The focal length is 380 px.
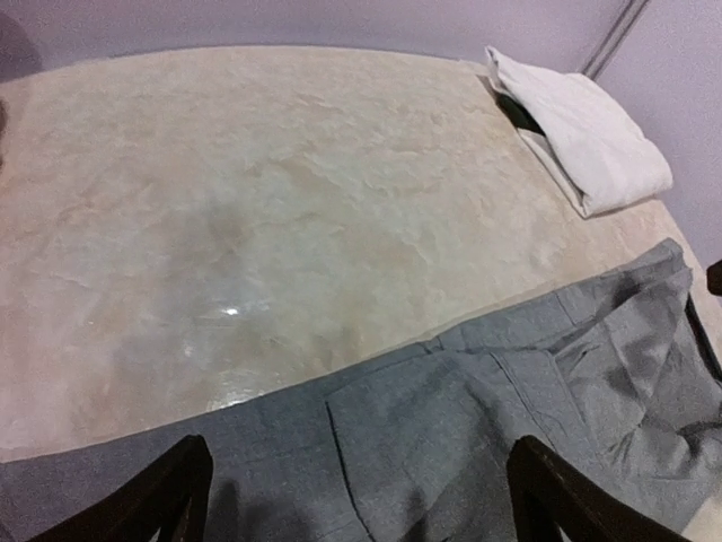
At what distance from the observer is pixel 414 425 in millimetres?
205

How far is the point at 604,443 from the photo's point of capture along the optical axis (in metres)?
0.207

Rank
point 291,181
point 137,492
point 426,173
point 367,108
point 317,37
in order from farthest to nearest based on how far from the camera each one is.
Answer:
point 317,37, point 367,108, point 426,173, point 291,181, point 137,492

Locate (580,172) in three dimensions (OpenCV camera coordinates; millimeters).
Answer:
(243, -101, 365)

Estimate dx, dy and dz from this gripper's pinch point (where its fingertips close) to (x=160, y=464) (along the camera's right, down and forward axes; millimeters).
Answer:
(-47, -6, -19)

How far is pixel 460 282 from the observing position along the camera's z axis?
10.83 inches

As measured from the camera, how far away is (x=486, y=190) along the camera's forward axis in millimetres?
338

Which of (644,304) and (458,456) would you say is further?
(644,304)

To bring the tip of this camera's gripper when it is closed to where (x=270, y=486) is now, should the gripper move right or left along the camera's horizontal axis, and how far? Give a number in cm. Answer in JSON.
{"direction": "left", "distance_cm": 4.5}

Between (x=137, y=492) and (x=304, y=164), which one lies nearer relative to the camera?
(x=137, y=492)

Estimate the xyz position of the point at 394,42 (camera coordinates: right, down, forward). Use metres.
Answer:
(0.048, -0.298, 0.455)

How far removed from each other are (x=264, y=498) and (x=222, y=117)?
28.9 centimetres

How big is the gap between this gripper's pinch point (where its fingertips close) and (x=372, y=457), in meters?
0.110

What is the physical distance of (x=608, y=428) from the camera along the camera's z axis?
0.210 metres

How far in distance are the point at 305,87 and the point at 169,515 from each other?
36.8cm

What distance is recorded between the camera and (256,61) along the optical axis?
14.15 inches

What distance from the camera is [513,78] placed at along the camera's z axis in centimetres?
41.4

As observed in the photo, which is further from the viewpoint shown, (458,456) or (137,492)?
(458,456)

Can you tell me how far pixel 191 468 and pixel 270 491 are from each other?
0.351 ft

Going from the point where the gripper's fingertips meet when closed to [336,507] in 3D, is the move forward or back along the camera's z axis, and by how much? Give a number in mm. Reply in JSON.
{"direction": "forward", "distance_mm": 78}

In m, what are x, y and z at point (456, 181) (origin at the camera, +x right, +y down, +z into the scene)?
(0.088, -0.075, 0.334)

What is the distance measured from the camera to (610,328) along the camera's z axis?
25.4cm

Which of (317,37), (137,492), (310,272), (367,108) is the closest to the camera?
(137,492)

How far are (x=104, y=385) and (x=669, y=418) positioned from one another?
0.428 m

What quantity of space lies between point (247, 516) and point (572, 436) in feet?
0.676

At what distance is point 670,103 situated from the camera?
1.491 ft

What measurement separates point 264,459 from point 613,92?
77.2cm
